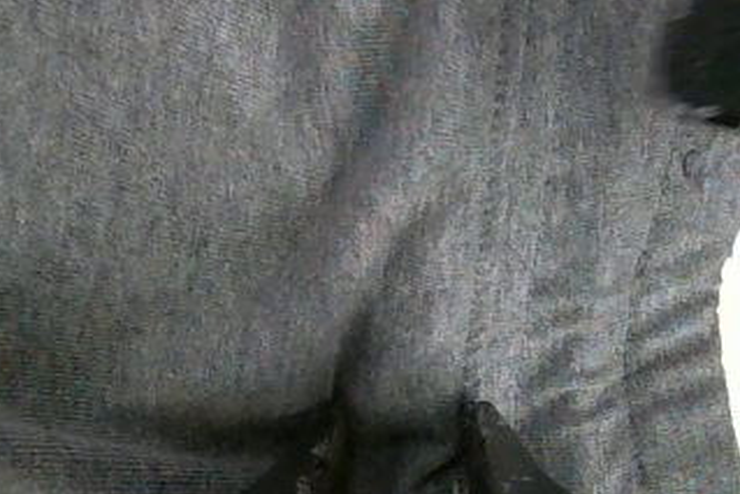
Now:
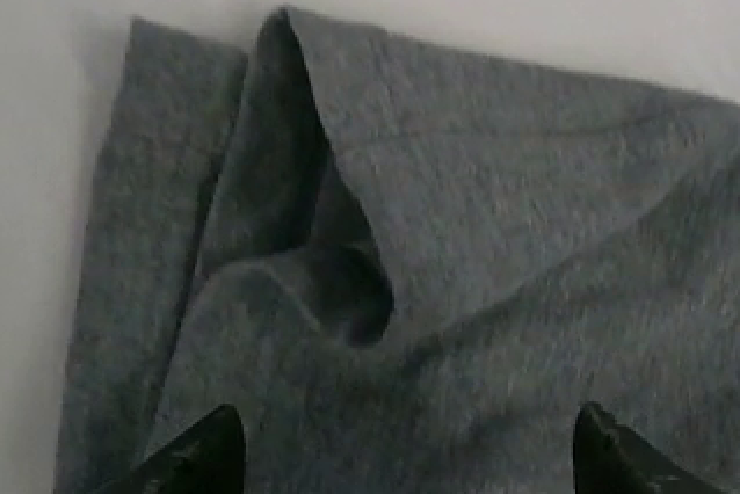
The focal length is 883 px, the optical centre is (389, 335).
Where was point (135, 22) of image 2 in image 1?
out of view
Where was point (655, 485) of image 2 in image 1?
on the gripper
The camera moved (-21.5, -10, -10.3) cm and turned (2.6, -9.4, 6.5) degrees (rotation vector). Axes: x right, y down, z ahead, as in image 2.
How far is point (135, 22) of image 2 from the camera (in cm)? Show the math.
Same point in image 1: out of view, so can't triangulate
Estimated depth ≈ 15.6 cm
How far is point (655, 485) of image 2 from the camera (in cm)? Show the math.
Same point in image 1: it moves with the camera, so can't triangulate
Estimated depth ≈ 10.2 cm
